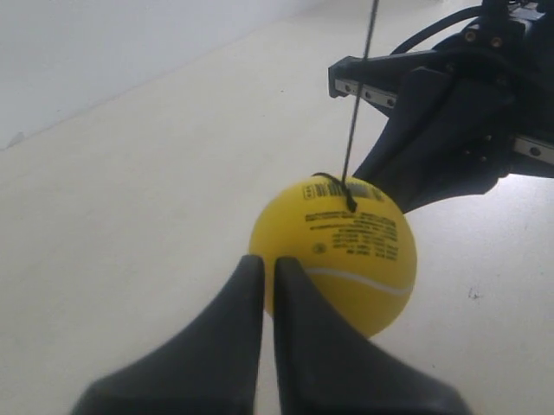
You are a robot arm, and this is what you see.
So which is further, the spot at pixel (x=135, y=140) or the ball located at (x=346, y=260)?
the spot at pixel (x=135, y=140)
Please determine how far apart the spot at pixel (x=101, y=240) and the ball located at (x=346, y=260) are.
300 mm
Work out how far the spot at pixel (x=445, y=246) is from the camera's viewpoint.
373 mm
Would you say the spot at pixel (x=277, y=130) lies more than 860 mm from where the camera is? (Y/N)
N
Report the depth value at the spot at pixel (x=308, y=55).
737 mm
